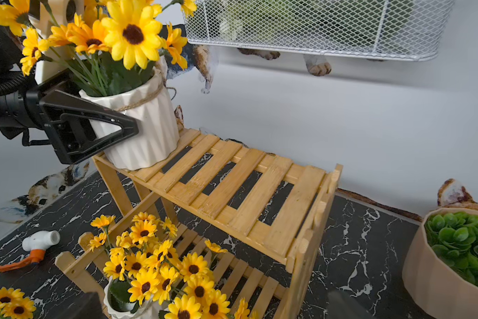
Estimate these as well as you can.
Prompt: Straight-line distance from the fingertips of the gripper to the beige pot located at (448, 296): at most 290 millimeters? Format: JSON
Response: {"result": false}

Prompt: Which way does the beige pot located at (448, 296) have to go in the picture to reach the green plant located at (469, 244)? Up or down? Format: JSON
Response: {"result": "up"}

Prompt: Is the green plant located at (469, 244) to the right of the tool center point of the end effector? Format: JSON
Response: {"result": true}

